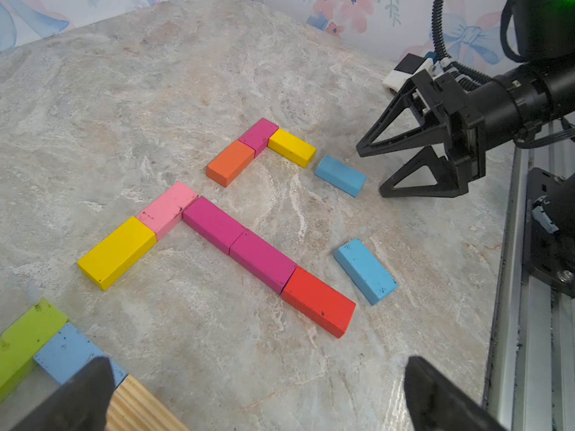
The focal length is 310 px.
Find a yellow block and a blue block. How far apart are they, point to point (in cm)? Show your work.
Yellow block: at (109, 259), depth ≈ 26.3 cm
Blue block: at (376, 284), depth ≈ 28.6 cm
Gap across the image ≈ 24.0 cm
Depth gap = 28.6 - 26.3 = 2.3 cm
Total distance = sqrt(gap across the image^2 + depth gap^2) = sqrt(24.0^2 + 2.3^2) = 24.1 cm
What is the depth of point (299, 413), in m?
0.226
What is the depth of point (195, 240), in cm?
30.3
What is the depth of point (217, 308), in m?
0.266
